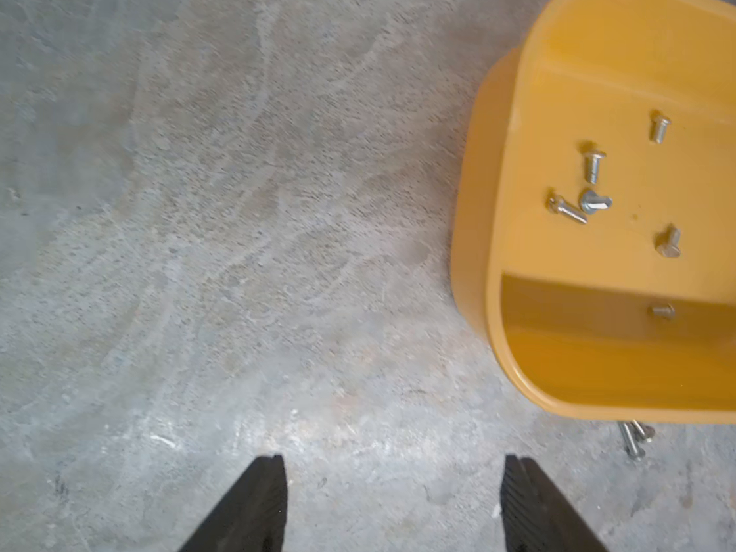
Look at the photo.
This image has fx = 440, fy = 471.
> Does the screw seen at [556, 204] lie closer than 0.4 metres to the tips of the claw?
yes
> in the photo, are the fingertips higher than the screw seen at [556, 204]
no
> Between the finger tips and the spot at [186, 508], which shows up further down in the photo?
the spot at [186, 508]
